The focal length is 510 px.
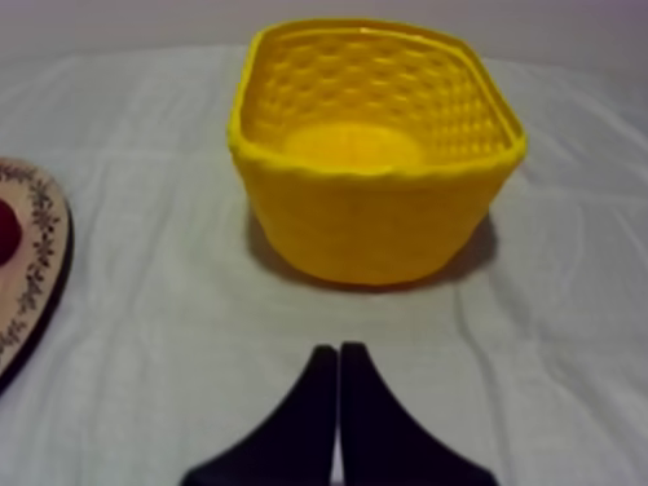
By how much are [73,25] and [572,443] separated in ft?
2.332

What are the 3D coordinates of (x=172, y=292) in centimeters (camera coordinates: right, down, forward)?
(-10.3, 3.4, 33.1)

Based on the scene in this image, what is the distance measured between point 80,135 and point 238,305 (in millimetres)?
277

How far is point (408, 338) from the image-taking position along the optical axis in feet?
1.023

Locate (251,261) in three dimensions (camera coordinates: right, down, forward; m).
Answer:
(-0.051, 0.013, 0.353)

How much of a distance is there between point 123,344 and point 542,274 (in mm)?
298

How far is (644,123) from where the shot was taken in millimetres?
521

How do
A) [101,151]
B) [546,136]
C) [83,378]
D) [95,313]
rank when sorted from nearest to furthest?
[83,378], [95,313], [101,151], [546,136]

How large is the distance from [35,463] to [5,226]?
0.182 metres

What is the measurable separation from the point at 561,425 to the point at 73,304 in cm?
33.0

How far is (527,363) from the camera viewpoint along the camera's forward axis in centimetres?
29.8

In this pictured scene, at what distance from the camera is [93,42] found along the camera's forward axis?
1.928 feet

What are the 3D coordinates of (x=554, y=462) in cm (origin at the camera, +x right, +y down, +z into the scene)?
(13.2, 12.8, 24.9)

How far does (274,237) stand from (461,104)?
192 mm

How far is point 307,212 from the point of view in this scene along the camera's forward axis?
281 mm

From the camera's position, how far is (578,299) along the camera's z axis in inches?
13.12

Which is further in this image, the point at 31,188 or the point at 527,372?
the point at 31,188

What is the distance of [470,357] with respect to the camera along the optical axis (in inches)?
11.85

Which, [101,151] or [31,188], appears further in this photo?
[101,151]

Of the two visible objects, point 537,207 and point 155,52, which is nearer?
point 537,207

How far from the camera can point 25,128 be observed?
470 millimetres

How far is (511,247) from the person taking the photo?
0.368 meters

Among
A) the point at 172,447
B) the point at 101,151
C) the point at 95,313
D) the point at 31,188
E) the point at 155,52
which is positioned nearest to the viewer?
the point at 172,447
